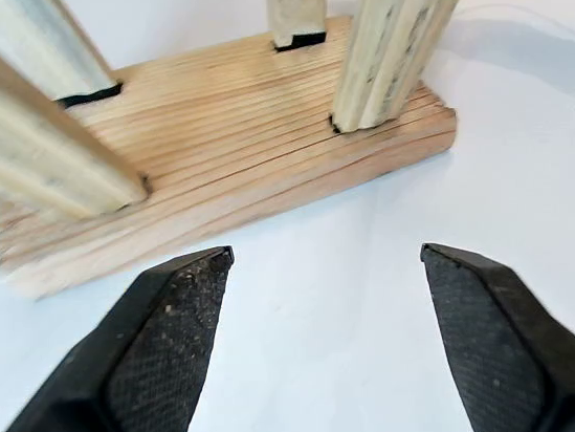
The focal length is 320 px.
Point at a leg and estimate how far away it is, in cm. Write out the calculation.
Pixel: (31, 149)
Edges: (1, 187), (63, 112)
Apparent size = sqrt((63 - 1)^2 + (187 - 112)^2) = 97 px
Real size ≈ 4.0 cm
Distance = focal length * real size / apparent size = 320 * 4.0 / 97 = 13.2 cm
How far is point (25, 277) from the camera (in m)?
0.155
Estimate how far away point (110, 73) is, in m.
0.216
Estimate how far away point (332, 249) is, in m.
0.179
